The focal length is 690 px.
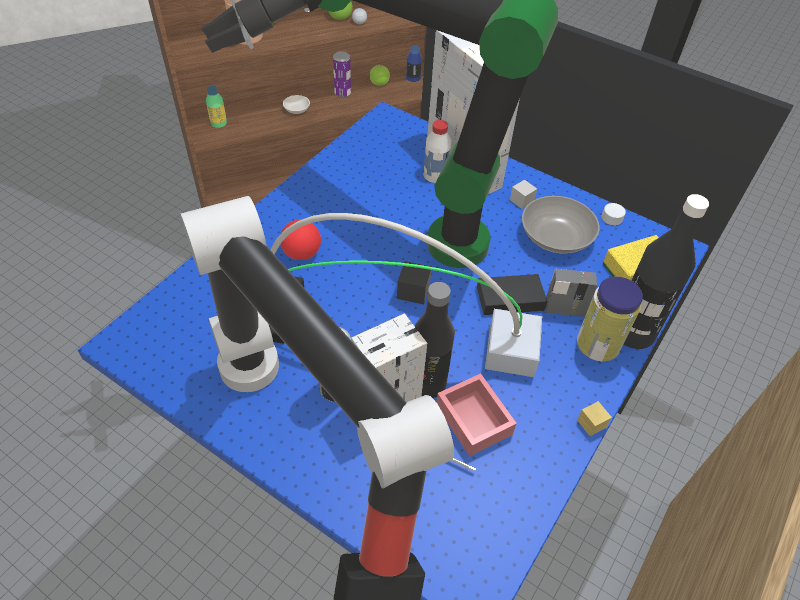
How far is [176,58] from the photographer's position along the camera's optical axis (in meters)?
1.847

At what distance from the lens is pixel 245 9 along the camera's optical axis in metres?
1.120

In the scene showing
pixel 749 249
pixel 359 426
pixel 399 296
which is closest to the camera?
pixel 359 426

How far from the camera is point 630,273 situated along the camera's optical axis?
1223 millimetres

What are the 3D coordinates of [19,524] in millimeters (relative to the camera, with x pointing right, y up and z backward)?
(-1025, -605, -1862)

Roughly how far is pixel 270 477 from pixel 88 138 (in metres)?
2.388

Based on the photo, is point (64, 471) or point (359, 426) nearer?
point (359, 426)

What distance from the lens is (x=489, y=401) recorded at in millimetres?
1072

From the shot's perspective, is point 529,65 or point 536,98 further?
point 536,98

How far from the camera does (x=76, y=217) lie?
2599 mm

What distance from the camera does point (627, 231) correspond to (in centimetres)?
134.7

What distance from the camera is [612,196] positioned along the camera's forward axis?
163.2 centimetres

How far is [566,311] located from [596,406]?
20.3 cm

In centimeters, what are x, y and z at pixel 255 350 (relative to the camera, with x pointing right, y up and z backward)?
(-21.6, -7.5, -103.1)

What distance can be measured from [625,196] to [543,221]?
1.213ft

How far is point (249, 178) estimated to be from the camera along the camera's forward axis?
7.721ft

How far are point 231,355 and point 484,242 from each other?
51.0cm
